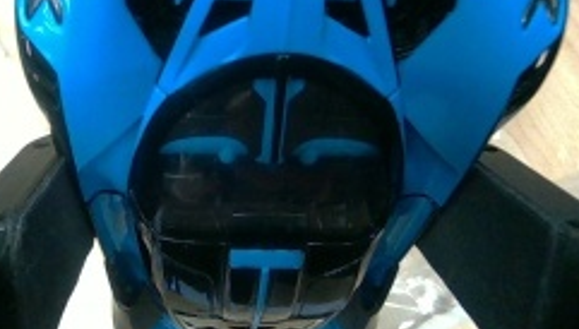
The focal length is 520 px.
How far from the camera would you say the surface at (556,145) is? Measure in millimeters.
Maybe 327mm.

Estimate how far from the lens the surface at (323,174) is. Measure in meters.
0.074m from the camera.

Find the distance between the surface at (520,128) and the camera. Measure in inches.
12.7in from the camera.

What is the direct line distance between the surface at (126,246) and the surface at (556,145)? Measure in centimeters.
30.2cm

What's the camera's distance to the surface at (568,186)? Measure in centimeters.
Estimated at 32.6cm.

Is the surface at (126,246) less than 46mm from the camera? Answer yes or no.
No

